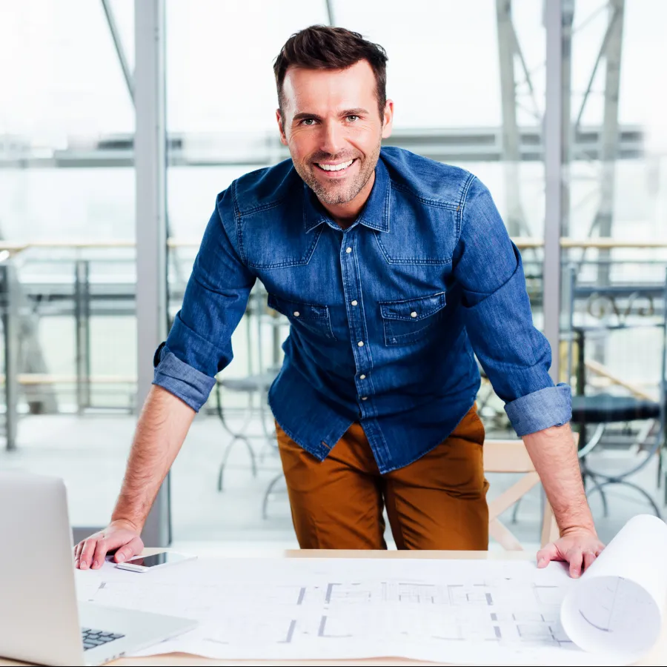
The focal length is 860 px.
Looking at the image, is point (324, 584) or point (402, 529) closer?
point (324, 584)

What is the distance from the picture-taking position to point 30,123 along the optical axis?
2.92 m

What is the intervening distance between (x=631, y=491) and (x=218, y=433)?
140 cm

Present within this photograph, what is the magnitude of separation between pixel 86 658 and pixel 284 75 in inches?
38.1

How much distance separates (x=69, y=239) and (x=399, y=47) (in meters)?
1.28

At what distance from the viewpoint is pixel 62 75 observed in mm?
2889

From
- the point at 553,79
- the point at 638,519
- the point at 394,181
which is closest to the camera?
the point at 638,519

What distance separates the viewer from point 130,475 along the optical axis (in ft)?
4.63

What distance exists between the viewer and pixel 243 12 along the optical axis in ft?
9.22

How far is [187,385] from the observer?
1464 millimetres

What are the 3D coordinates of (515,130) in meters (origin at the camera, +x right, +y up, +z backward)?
(0.59, 0.66, -2.76)

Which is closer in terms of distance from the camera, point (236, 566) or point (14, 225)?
point (236, 566)

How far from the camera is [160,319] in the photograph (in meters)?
2.87

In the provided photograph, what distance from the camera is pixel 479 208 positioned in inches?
57.8

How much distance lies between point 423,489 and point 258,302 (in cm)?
138

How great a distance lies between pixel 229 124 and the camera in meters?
2.88

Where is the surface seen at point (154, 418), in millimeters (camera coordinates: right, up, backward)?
(-301, -143, -1443)

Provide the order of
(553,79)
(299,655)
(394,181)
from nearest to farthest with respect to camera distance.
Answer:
1. (299,655)
2. (394,181)
3. (553,79)

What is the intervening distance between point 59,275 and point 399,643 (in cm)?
233

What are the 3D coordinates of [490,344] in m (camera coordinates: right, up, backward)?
(0.26, -0.02, -1.42)

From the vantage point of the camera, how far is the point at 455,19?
2744 millimetres

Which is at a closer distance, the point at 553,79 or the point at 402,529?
the point at 402,529

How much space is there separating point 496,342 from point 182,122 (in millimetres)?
1794
